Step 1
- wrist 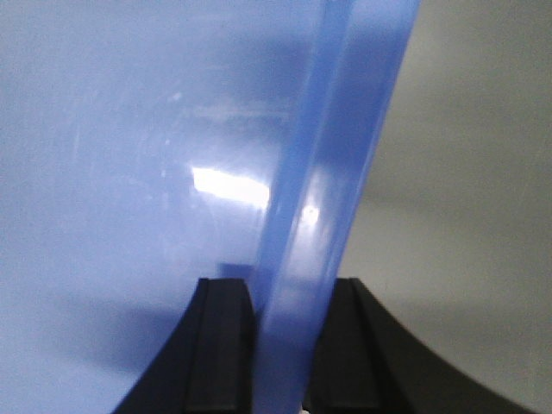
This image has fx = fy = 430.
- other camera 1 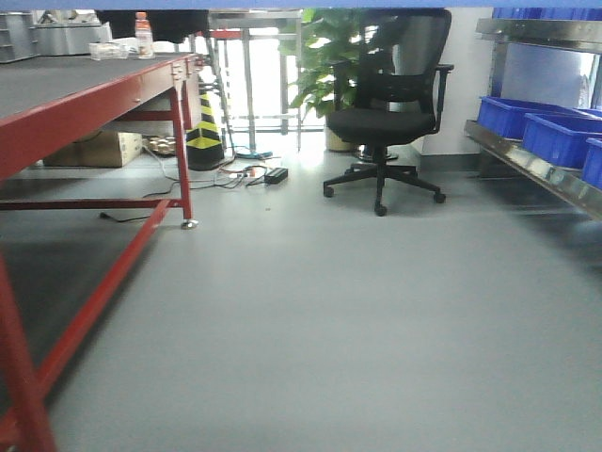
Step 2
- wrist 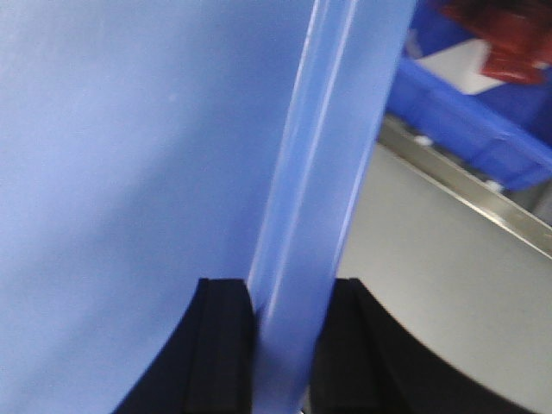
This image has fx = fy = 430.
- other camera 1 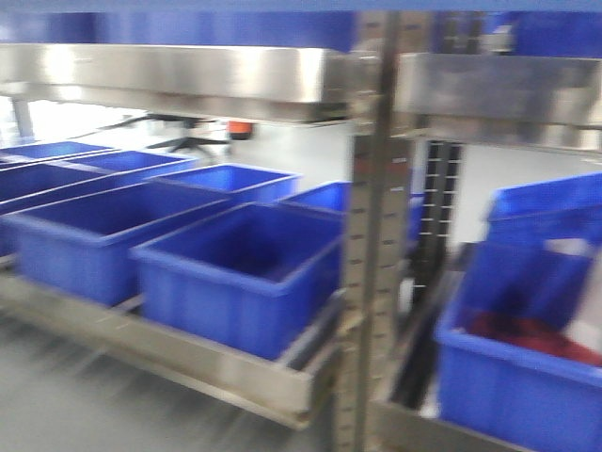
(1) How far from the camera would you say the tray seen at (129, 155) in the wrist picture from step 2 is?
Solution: 16.2 cm
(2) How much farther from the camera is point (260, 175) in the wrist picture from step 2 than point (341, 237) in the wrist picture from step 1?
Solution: 6.7 cm
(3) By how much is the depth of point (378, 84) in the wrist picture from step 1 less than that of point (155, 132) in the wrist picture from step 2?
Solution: 6.9 cm
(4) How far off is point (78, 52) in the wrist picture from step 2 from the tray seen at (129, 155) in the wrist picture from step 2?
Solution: 4.2 cm
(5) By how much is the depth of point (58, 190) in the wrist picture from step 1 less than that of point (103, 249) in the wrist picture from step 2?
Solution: 2.3 cm
